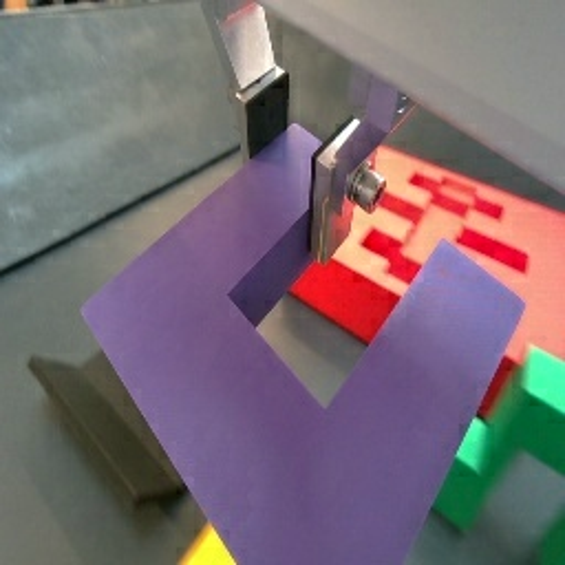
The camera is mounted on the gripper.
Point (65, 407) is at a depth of 22 centimeters.
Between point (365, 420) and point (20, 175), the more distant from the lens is point (20, 175).
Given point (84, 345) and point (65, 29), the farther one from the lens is point (65, 29).
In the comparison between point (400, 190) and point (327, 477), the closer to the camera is point (327, 477).
